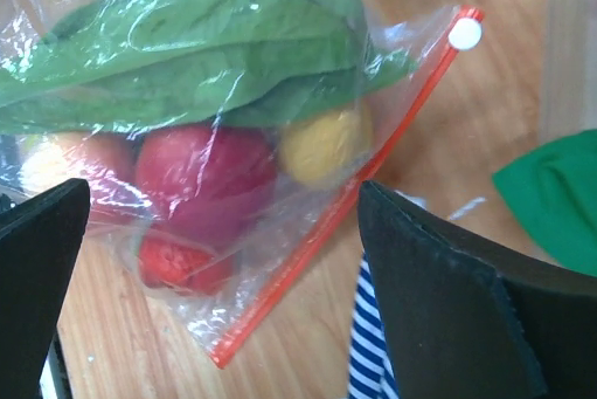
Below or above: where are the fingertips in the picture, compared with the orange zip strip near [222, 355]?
Above.
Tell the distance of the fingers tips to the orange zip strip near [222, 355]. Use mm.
199mm.
